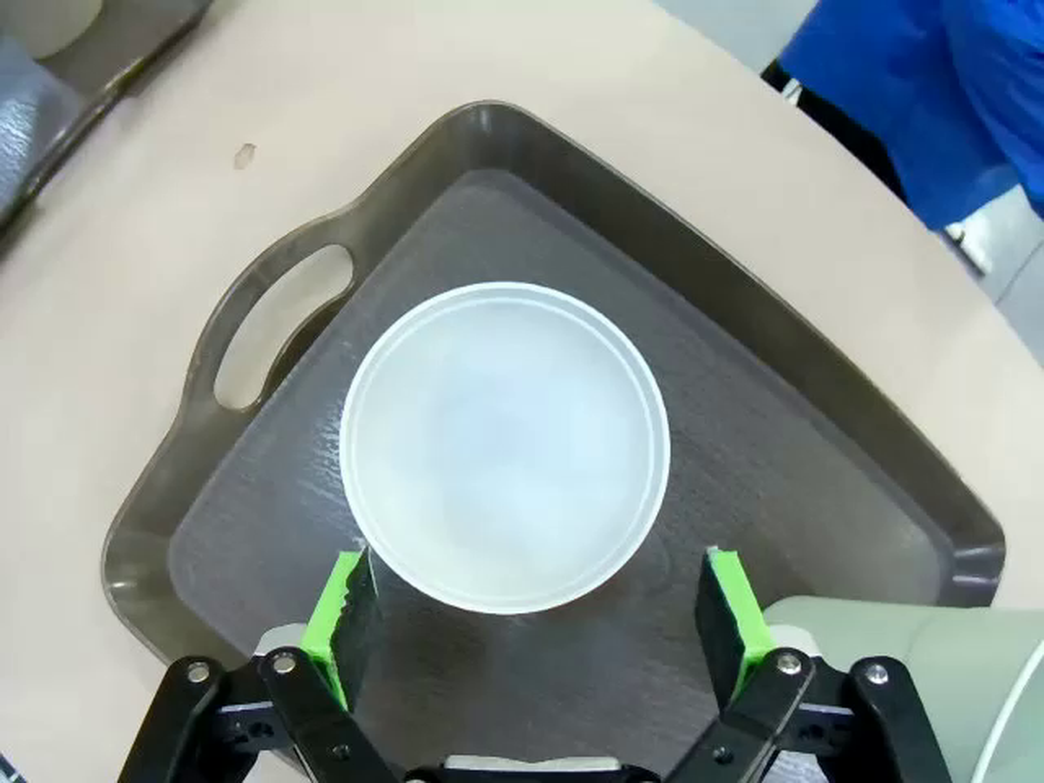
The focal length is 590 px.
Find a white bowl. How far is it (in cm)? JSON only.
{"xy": [504, 444], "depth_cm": 24.2}
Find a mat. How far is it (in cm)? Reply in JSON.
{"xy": [800, 475], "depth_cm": 27.0}
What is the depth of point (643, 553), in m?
0.252
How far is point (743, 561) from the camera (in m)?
0.258
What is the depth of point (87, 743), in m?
0.202
